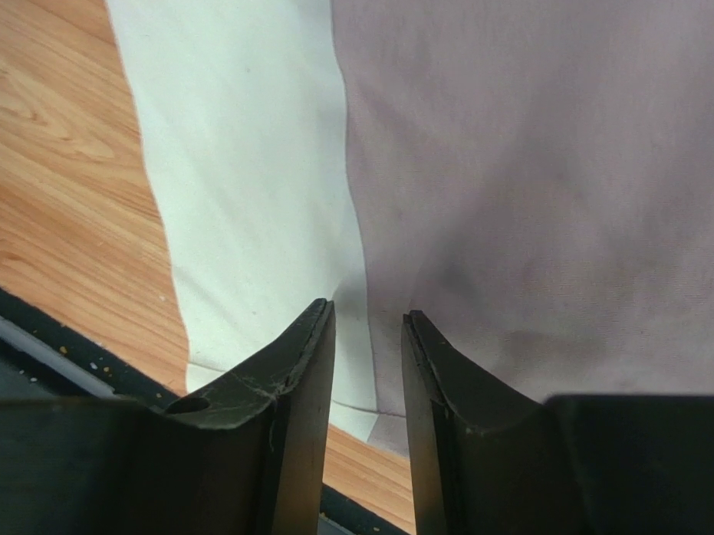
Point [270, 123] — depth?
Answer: Approximately 5.8 in
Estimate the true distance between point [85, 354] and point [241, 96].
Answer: Approximately 6.0 in
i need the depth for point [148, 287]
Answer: Approximately 7.3 in
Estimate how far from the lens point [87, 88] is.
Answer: Approximately 6.6 in
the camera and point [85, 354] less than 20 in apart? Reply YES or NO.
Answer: YES
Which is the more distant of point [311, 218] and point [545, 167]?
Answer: Point [311, 218]
